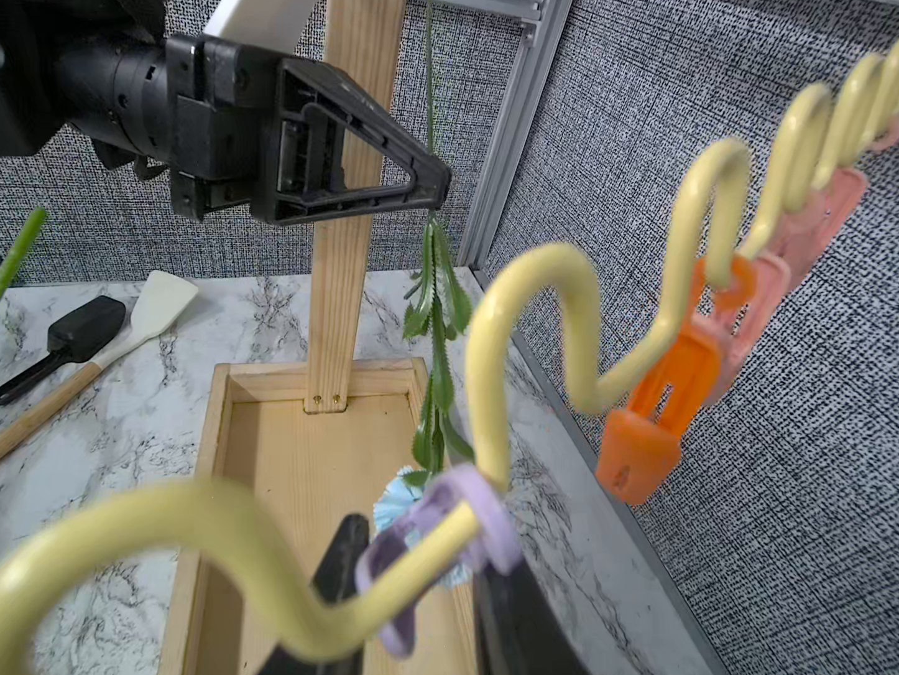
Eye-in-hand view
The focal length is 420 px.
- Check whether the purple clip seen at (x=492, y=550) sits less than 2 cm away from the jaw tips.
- no
